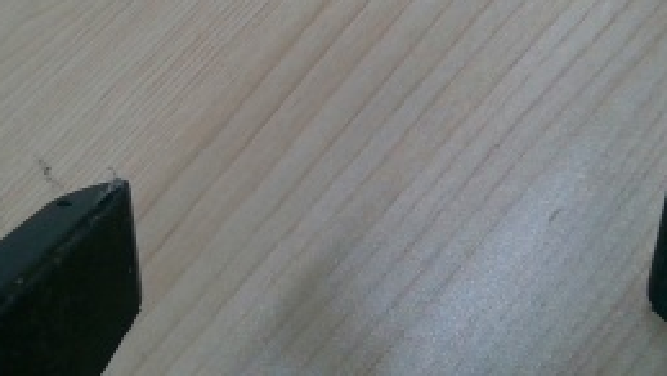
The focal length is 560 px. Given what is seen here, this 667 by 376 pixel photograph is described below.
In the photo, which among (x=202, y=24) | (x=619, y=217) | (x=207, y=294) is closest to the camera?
(x=619, y=217)

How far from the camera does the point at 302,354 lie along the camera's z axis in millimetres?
129

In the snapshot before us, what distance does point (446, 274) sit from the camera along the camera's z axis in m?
0.123

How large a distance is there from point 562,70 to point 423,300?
6.2cm

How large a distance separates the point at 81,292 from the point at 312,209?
68 mm

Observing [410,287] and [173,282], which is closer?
[410,287]

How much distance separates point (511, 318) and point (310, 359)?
1.77 inches

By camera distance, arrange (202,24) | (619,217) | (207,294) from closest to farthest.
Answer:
(619,217) < (207,294) < (202,24)

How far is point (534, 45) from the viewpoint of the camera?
5.22 inches

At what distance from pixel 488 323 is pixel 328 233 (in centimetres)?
4.2

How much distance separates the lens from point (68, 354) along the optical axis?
0.253 feet

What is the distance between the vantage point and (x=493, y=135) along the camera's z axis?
0.424ft

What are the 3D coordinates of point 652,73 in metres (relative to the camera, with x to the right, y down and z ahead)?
(0.070, -0.025, 0.121)

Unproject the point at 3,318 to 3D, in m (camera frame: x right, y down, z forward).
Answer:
(-0.037, 0.015, 0.063)

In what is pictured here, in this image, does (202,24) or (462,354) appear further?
(202,24)

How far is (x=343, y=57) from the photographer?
0.494ft

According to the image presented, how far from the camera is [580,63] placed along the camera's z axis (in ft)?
0.417

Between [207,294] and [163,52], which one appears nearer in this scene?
[207,294]

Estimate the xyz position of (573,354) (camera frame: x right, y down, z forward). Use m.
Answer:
(0.047, 0.032, 0.109)

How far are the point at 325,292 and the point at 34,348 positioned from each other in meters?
0.071

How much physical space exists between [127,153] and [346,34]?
0.074 m

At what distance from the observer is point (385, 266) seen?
5.06 inches

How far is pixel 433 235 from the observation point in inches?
4.98
